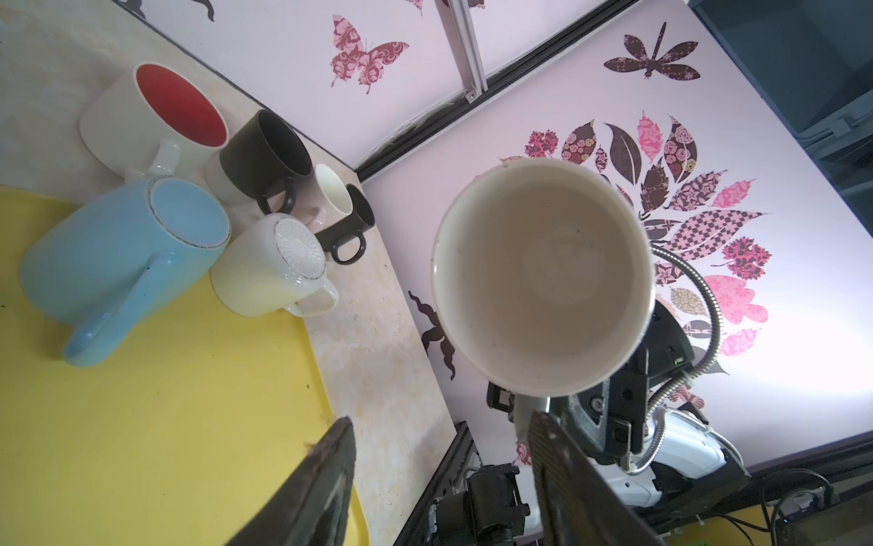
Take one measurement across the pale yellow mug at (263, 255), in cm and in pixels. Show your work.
True size ≈ 8.9 cm
Edge pixels: (253, 224), (281, 308)
Size in the image = √((281 - 253)² + (308 - 224)²) = 89 px
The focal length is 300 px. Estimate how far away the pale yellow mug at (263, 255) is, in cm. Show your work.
Distance from the camera = focal length × true size / size in the image = 300 × 8.9 / 89 = 30.0 cm
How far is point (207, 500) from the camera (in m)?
0.240
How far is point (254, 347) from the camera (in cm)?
33.6
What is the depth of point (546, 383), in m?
0.112
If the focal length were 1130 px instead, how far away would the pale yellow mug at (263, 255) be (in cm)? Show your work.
Distance from the camera = focal length × true size / size in the image = 1130 × 8.9 / 89 = 113.0 cm
